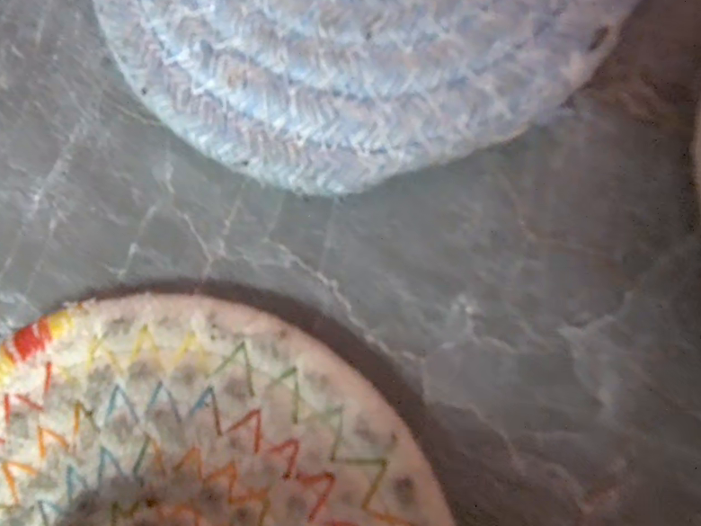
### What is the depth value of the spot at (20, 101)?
approximately 4.3 inches

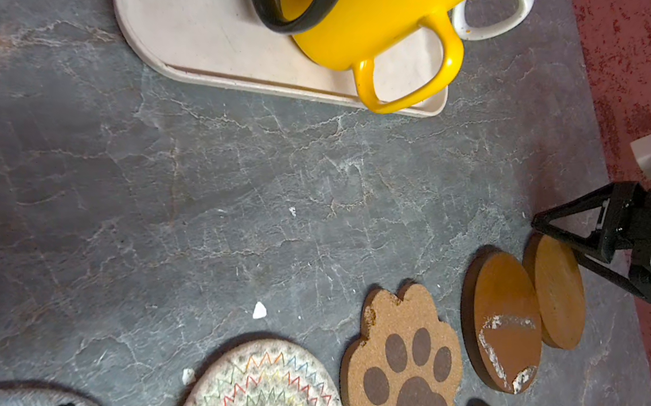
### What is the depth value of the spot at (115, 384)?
approximately 6.2 inches

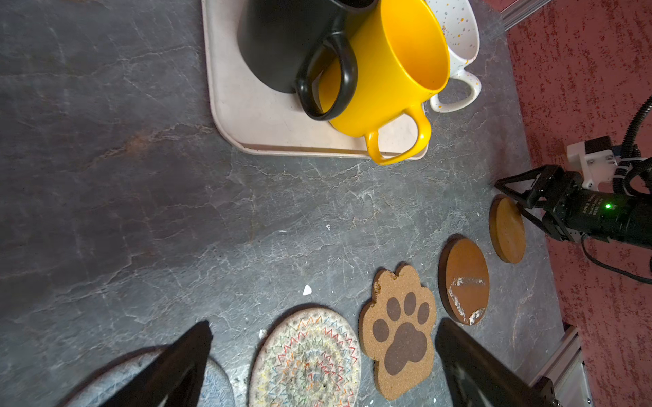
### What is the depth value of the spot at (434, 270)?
approximately 12.1 inches

